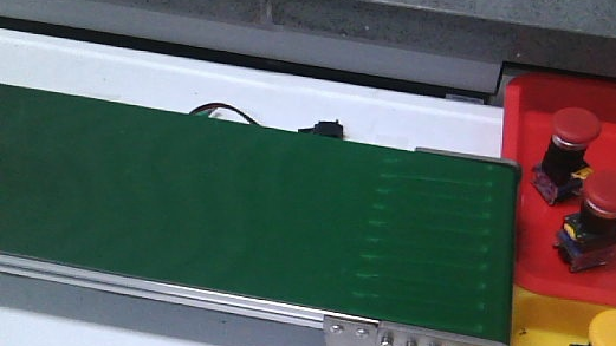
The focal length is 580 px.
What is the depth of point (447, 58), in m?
0.552
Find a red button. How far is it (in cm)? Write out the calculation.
Position in the image: (576, 126)
Opposite edges: (552, 126), (600, 126)
Size in pixels = 600 - 552 = 48 px
True size ≈ 3.5 cm
Distance = focal length × true size / size in pixels = 580 × 3.5 / 48 = 42.3 cm
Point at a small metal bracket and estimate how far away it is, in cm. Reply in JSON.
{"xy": [350, 337], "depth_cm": 35.6}
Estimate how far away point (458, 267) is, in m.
0.369
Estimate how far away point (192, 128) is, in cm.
43.4
